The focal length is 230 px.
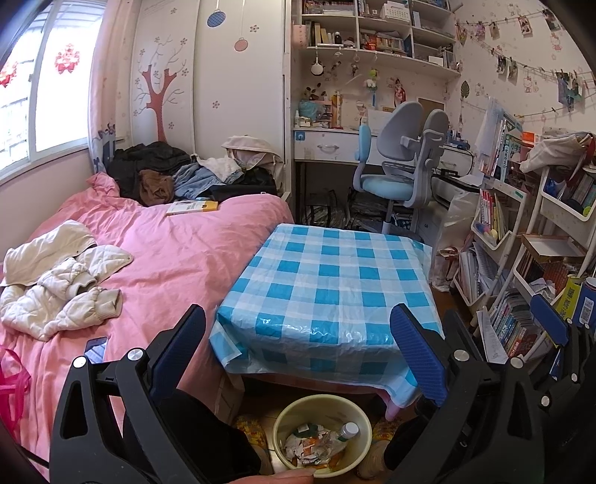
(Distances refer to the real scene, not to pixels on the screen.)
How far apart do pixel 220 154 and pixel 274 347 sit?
128.0 centimetres

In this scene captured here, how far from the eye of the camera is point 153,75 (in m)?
1.08

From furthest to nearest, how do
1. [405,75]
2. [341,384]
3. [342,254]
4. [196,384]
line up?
[405,75] → [342,254] → [341,384] → [196,384]

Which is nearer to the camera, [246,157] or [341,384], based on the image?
[341,384]

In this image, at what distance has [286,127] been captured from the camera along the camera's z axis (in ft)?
3.99

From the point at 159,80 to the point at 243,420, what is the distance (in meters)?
1.96

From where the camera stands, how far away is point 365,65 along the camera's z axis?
1325 millimetres

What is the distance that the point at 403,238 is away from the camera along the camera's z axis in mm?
780

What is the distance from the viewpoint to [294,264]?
0.65 meters

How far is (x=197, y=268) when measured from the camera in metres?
0.54

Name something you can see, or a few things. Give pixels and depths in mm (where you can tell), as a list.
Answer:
- white quilted jacket (60,283)
- yellow bin (322,434): 503 mm
- pink bed (179,253): 599 mm

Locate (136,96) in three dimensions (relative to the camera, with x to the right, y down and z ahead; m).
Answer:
(-1.226, -1.118, 1.162)

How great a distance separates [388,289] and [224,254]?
1.474ft

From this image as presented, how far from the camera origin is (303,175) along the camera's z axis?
1.86 metres

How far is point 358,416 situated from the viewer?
0.41m

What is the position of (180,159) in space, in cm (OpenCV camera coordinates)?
(-71.2, -50.5, 121.6)

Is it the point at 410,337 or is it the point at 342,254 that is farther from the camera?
the point at 342,254

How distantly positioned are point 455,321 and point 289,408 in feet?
1.53
